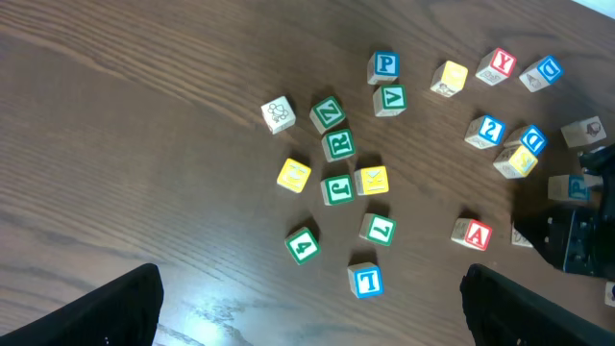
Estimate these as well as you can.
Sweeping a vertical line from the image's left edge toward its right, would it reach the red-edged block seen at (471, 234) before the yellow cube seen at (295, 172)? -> no
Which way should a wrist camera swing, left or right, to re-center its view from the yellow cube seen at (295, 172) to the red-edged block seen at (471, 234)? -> right
